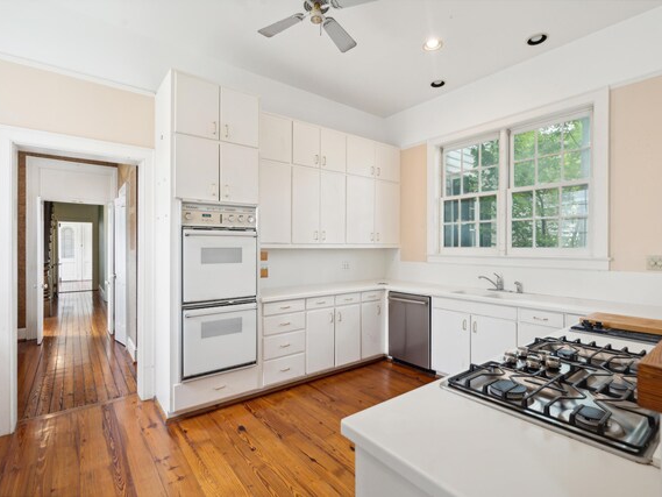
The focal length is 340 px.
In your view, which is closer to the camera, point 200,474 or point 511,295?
point 200,474

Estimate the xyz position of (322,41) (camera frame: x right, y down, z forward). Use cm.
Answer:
(-7, -188, 312)

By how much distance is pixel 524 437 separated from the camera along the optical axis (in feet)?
2.65

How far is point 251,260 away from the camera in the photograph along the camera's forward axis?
3.15 m

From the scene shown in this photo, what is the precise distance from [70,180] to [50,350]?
8.95 feet

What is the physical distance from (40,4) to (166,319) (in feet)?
8.54

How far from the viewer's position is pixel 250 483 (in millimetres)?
2076

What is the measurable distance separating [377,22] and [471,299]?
102 inches

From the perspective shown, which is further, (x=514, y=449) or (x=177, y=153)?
(x=177, y=153)

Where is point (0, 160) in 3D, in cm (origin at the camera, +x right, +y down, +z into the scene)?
(-239, -64, 260)

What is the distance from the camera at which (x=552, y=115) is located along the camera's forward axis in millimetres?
3240

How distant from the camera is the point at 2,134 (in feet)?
8.53

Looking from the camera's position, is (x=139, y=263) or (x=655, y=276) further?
(x=139, y=263)

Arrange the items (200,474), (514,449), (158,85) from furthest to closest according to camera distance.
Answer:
(158,85) > (200,474) > (514,449)

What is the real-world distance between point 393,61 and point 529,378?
3275 mm

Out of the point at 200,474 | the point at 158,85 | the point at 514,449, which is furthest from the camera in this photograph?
the point at 158,85

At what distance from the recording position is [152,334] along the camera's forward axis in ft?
10.5

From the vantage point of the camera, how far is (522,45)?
3.09m

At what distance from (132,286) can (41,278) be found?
6.25 feet

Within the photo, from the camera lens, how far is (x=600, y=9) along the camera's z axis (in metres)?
2.58

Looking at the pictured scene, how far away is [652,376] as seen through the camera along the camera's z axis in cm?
49

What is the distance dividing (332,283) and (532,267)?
2.26 meters

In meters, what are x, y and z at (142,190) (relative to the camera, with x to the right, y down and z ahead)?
(-1.71, -0.53, 3.21)
